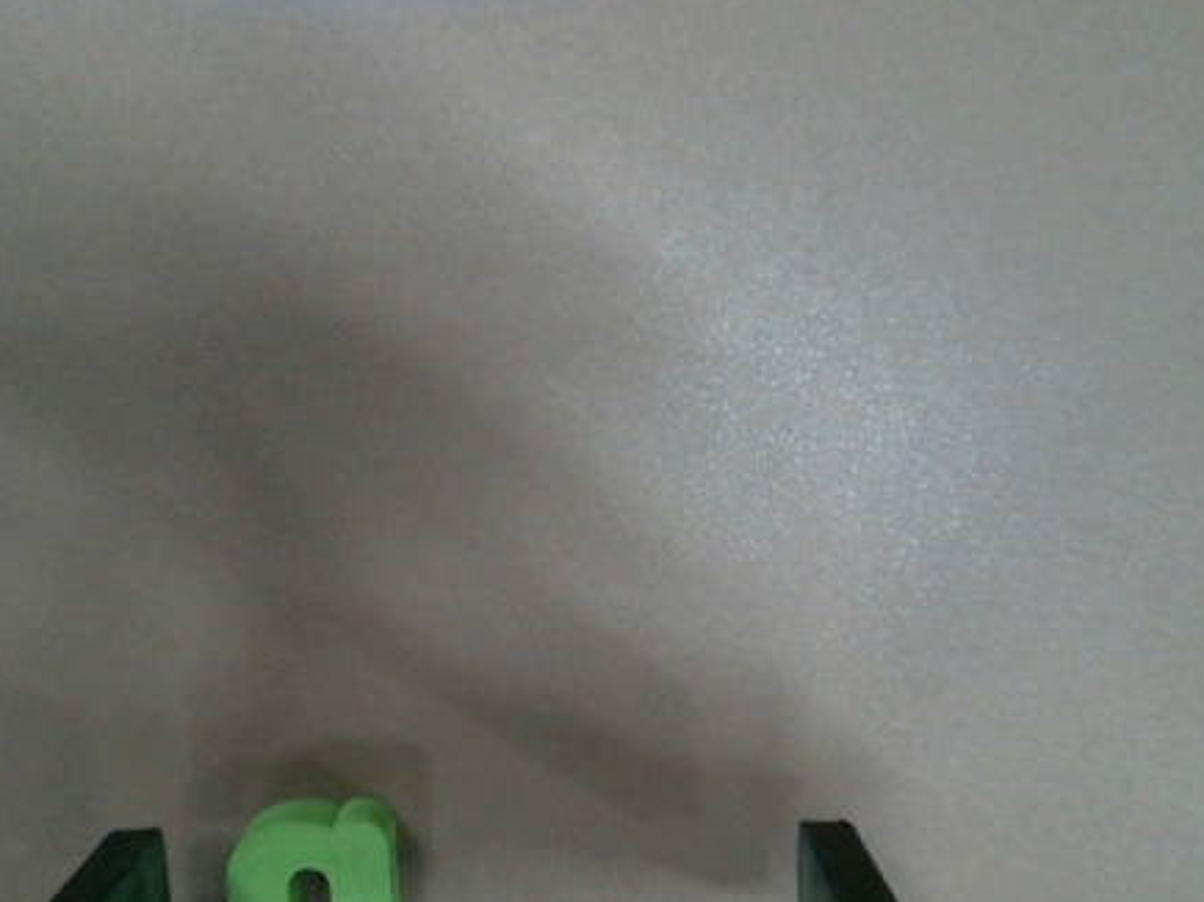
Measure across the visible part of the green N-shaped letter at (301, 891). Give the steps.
Actual size ≈ 2.4 cm
Opposite edges: (228, 895), (399, 886)
Size in the image = sqrt((399 - 228)^2 + (895 - 886)^2) = 171 px
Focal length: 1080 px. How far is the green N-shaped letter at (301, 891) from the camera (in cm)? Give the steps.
Distance from the camera = focal length * actual size / size in the image = 1080 * 2.4 / 171 = 15.2 cm
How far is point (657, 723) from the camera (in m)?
0.157
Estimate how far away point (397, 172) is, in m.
0.147
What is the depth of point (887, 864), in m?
0.160
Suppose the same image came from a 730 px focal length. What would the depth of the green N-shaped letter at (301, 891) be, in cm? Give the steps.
Distance from the camera = focal length * actual size / size in the image = 730 * 2.4 / 171 = 10.2 cm
